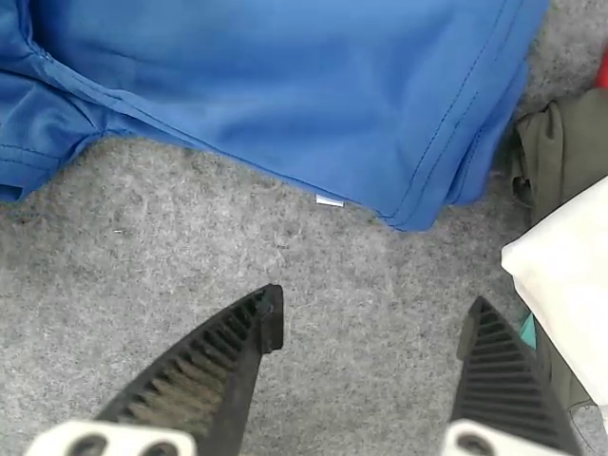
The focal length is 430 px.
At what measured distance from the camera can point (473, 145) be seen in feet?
0.656

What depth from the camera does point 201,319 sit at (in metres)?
0.238

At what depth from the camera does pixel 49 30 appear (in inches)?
7.68

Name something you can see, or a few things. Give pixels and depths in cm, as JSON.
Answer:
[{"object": "olive cloth", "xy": [545, 152], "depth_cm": 19.2}, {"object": "small white tag", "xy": [329, 201], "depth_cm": 22.8}]

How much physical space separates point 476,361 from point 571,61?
19.2 centimetres

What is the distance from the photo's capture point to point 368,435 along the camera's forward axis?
0.848 feet

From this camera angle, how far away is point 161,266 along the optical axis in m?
0.230

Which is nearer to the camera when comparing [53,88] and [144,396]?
[144,396]

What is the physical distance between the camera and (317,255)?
234 millimetres

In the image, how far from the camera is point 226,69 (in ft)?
0.666

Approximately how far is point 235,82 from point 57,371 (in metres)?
0.186

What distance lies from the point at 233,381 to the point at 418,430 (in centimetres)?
20.7

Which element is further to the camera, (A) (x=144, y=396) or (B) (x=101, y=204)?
(B) (x=101, y=204)

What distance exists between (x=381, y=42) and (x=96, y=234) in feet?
0.561

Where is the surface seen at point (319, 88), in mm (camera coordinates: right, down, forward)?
(3, -66, 203)

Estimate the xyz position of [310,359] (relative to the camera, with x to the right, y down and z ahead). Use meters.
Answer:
(-0.002, 0.075, 0.246)

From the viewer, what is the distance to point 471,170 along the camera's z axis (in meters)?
0.203

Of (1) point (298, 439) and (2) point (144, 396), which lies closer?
(2) point (144, 396)
